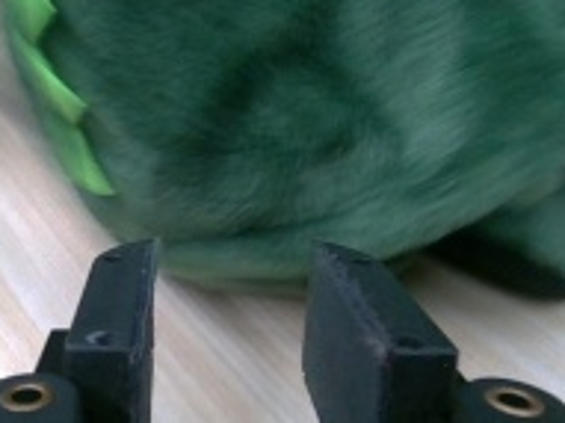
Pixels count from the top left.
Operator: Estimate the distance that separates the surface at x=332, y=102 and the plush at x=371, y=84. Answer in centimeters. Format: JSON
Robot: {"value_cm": 0.9}
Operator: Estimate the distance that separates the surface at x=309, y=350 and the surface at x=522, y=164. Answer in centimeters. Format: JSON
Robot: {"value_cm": 6.8}
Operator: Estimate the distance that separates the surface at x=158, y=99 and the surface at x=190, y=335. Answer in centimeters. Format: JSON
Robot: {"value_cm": 6.0}
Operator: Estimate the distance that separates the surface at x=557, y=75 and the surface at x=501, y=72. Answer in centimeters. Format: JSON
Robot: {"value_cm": 1.1}
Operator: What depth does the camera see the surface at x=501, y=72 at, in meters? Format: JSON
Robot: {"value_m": 0.147}
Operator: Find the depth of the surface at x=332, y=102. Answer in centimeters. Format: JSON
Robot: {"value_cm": 15.2}
